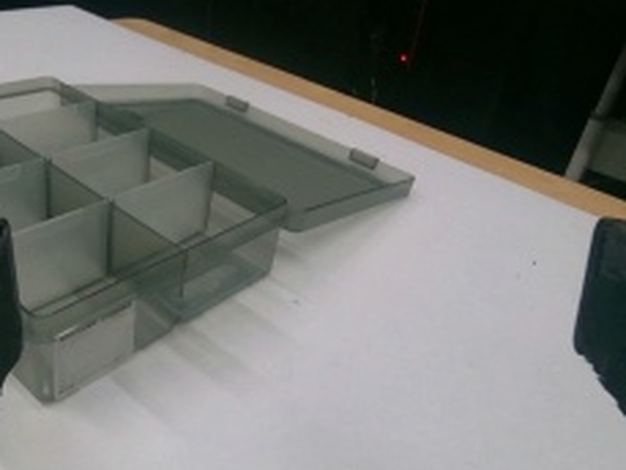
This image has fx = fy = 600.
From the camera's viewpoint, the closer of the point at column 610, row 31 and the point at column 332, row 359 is the point at column 332, row 359.
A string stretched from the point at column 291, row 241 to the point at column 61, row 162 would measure 12.5 cm.
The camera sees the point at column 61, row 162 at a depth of 27.2 cm.
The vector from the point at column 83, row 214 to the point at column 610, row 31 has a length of 178.8 cm.
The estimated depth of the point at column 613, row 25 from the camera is 168.1 cm.
